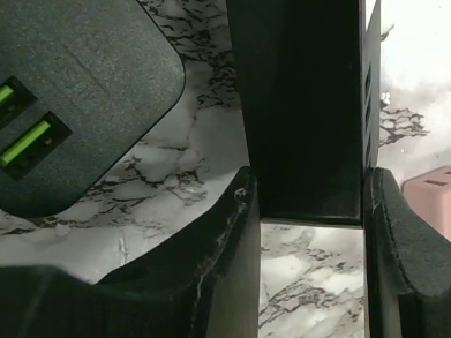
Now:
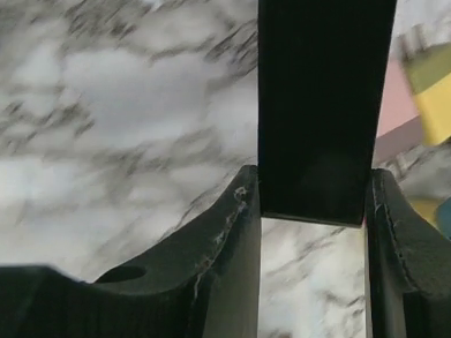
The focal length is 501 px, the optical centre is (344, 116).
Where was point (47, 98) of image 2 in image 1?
[169, 157]
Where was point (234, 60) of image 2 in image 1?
hidden
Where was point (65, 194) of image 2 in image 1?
hidden
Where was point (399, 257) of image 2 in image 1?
on the gripper
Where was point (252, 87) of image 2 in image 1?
hidden
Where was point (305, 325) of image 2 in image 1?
out of view
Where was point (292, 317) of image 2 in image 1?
out of view
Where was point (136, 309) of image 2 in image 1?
on the gripper
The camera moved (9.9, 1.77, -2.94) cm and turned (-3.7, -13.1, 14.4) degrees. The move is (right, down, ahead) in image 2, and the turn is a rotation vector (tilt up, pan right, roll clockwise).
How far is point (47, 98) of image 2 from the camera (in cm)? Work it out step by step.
Match in image 1: (169, 157)
Lens distortion: small
With the camera's turn undone = (169, 157) rotated by (3.7, 13.1, -14.4) degrees = (300, 150)
Parallax in x = 300 - 47 = 253 px
Pixels from centre = 300 - 344 = -44 px
Depth = (focal length * move right - pixels from centre * move ahead) / parallax = (501 * 9.9 - (-44) * (-2.94)) / 253 = (4959.9 - 129.36) / 253 = 4830.54 / 253 = 19.1 cm
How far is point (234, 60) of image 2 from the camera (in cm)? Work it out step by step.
Match in image 1: hidden, so can't triangulate
Depth by eye ≈ 23.1 cm
